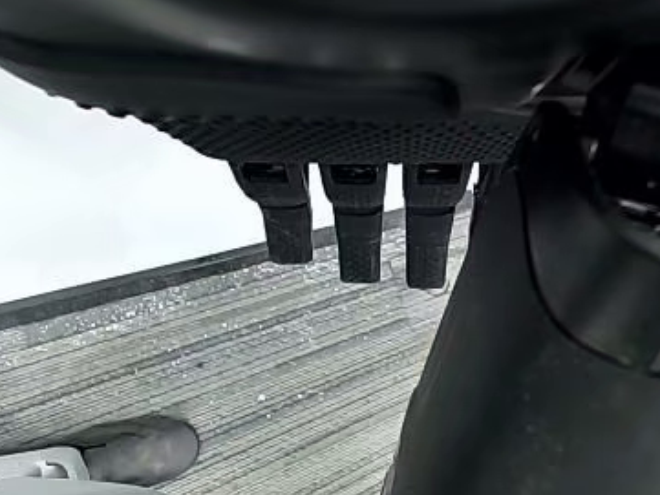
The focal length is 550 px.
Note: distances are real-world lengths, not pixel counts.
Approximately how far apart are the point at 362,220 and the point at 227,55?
8.8 cm

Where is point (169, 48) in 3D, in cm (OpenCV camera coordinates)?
(-1.7, -2.2, 6.5)

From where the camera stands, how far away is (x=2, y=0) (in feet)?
0.187

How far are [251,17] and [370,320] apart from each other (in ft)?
2.135

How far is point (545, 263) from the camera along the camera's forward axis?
51mm

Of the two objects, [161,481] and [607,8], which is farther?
[161,481]

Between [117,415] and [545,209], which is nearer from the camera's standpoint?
[545,209]

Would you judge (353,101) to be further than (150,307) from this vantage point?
No

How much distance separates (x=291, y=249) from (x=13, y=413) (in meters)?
0.522

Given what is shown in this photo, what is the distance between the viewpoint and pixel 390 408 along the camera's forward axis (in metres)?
0.689

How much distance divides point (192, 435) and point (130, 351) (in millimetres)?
108

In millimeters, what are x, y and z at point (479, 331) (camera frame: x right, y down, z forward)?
(16, 9, 59)

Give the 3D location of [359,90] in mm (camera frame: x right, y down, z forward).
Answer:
(4, -18, 65)

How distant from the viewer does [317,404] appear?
25.95 inches

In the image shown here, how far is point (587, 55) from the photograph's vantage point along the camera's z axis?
0.183 feet

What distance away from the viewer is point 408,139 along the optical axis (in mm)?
84

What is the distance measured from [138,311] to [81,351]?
0.062 metres

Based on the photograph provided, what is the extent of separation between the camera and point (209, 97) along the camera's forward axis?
0.242 feet

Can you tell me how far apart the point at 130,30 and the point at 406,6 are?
2.9 centimetres

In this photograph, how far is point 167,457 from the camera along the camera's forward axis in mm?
595

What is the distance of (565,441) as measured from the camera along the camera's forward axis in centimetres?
5.3
